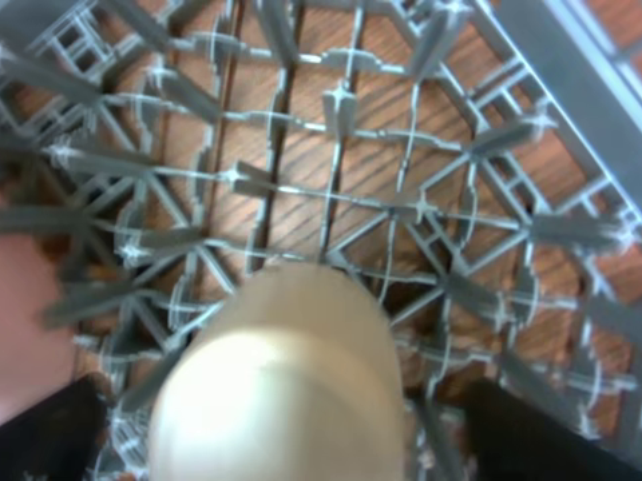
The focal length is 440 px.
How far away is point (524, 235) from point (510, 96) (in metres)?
0.07

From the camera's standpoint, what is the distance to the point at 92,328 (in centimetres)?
26.5

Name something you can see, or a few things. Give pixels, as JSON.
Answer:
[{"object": "white cup", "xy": [281, 381]}]

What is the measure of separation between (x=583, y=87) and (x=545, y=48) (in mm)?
26

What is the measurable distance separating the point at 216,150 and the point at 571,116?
0.640 ft

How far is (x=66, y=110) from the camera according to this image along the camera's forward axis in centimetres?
25.0

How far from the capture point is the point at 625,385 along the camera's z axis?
9.51 inches

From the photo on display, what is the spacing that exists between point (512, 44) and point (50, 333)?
26.6 cm

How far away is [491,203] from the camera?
249 mm

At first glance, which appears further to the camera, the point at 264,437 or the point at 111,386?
the point at 111,386

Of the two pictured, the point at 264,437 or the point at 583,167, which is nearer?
the point at 264,437

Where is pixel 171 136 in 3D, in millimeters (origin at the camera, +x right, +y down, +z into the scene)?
(-93, -65, 263)

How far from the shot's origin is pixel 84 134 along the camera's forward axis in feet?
0.82

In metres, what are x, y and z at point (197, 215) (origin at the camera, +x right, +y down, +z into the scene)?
(-0.074, -0.015, 0.255)

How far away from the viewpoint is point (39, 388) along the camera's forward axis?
145 millimetres

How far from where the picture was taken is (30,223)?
20.9 cm

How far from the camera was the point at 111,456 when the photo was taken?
0.26 meters

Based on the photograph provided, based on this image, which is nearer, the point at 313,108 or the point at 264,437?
the point at 264,437
